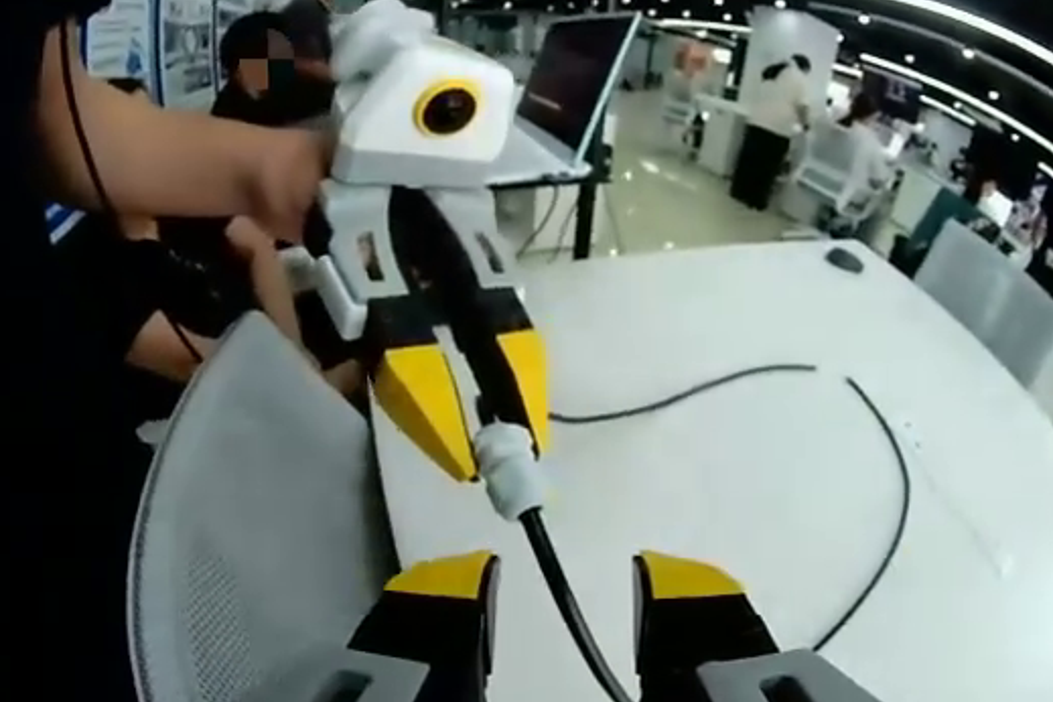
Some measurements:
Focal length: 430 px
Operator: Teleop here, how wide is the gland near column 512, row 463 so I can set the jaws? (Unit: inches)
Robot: Close to 0.7 in.
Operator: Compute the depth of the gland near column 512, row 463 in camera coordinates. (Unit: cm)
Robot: 13.4 cm or so.
